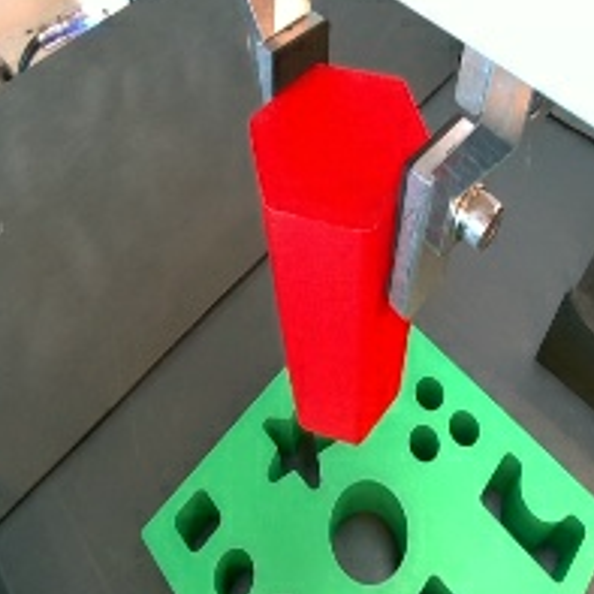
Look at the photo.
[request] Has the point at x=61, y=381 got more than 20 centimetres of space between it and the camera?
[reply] Yep.
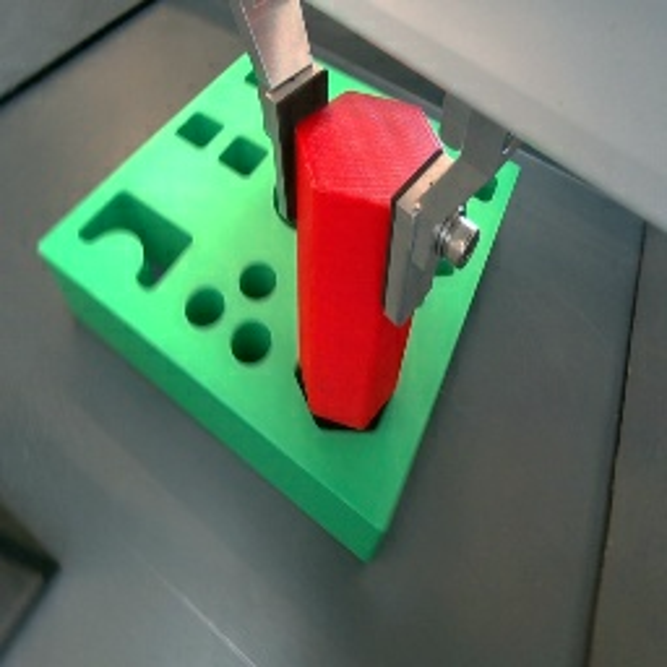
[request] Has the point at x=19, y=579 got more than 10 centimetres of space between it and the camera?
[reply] Yep.
